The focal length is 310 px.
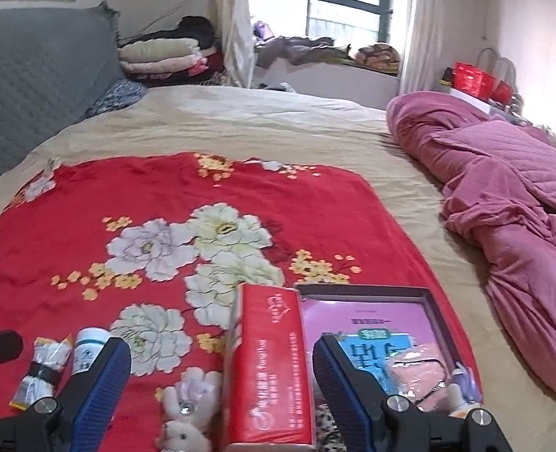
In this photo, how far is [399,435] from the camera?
0.065 meters

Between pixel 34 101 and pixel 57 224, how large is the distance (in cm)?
73.6

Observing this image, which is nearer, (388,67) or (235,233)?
(235,233)

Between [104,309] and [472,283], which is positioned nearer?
[104,309]

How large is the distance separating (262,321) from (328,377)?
0.206 m

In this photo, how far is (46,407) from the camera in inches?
2.31

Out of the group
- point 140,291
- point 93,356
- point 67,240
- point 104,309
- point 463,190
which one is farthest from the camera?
point 463,190

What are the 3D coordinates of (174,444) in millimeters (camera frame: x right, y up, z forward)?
(-88, -202, 226)

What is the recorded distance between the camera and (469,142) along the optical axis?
32.41 inches

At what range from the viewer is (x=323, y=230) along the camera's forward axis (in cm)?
59.8

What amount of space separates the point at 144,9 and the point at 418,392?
2982mm

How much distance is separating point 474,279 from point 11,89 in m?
1.426

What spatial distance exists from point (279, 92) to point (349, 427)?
1849 millimetres

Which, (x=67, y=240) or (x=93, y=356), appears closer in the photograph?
(x=93, y=356)

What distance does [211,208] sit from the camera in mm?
605

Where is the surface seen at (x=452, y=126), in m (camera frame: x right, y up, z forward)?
(0.620, 0.356, 0.937)

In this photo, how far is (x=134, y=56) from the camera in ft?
5.297

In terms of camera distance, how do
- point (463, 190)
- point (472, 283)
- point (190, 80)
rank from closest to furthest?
1. point (472, 283)
2. point (463, 190)
3. point (190, 80)

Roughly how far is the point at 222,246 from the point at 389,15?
3.849m

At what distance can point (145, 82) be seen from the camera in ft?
5.612

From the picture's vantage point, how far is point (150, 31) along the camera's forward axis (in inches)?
84.75

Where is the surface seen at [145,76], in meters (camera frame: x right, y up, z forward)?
(-0.794, 0.976, 1.702)

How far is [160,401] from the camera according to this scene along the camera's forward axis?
0.283 meters
